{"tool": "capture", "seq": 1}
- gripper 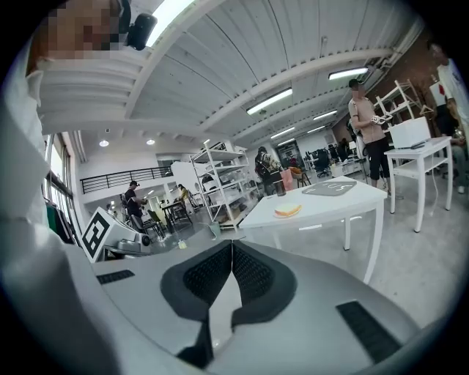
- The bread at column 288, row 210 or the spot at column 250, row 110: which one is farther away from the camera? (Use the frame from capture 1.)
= spot at column 250, row 110
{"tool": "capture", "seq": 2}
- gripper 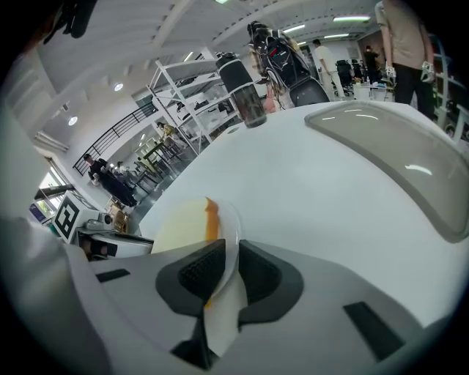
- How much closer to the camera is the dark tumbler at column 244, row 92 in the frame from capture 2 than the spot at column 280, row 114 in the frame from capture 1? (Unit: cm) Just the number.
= 332
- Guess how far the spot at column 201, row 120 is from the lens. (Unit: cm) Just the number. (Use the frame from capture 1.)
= 296
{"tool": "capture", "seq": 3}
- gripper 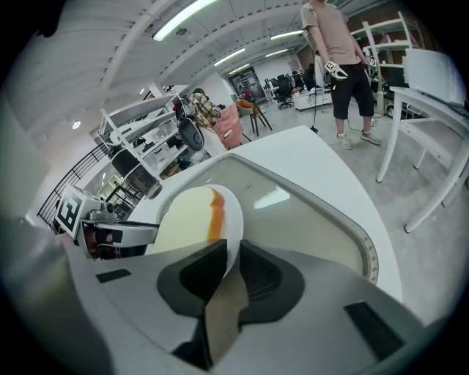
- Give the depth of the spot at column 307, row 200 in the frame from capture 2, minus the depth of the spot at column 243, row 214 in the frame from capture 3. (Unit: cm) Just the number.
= -3
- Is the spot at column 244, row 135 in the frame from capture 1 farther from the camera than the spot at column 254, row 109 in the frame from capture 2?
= Yes.
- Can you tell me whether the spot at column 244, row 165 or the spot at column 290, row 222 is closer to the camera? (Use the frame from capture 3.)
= spot at column 290, row 222
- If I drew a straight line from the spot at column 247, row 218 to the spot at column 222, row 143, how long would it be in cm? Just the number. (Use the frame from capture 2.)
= 35
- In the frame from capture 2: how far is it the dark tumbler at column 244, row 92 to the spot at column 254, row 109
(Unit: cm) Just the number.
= 6
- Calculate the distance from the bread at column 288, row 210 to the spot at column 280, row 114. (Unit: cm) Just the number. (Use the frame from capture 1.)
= 445
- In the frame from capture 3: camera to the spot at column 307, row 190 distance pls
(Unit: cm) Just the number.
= 13
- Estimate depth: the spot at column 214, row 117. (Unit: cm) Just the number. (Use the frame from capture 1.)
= 272
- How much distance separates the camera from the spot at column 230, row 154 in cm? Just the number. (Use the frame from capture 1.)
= 335
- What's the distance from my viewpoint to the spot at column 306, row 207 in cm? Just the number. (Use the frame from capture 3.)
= 11
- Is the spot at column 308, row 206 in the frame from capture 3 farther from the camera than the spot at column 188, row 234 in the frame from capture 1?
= No.
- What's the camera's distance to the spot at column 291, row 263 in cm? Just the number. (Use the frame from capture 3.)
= 6
